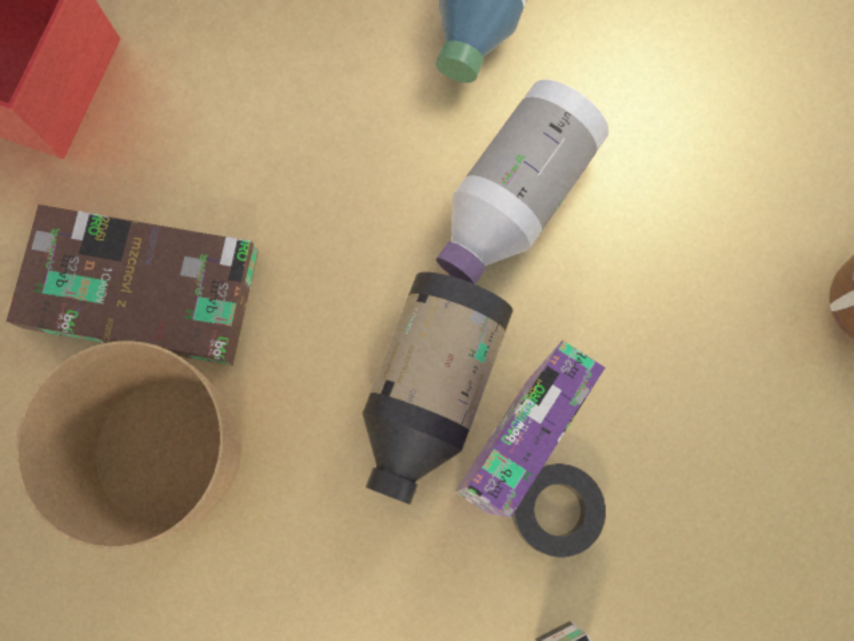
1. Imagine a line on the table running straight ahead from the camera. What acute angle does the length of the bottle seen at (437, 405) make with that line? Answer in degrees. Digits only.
19
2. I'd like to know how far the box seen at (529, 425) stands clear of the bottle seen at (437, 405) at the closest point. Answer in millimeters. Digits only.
10
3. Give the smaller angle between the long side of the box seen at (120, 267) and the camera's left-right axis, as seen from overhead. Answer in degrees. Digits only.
10
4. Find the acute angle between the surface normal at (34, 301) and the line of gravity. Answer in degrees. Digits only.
0
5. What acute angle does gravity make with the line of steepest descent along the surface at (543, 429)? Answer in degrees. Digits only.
90
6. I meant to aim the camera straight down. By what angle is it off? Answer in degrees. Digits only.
11
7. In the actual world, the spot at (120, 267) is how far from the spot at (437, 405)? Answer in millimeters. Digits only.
227
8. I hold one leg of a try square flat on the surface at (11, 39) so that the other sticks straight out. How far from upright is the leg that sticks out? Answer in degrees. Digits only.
0
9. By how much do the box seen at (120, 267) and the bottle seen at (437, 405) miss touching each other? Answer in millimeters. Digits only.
95
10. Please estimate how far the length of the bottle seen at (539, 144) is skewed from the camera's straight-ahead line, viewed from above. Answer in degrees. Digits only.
33
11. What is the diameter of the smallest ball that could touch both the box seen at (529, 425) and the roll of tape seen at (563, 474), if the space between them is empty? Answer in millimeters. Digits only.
7
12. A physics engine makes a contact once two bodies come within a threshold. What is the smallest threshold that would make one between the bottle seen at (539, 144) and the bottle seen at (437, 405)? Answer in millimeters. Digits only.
8
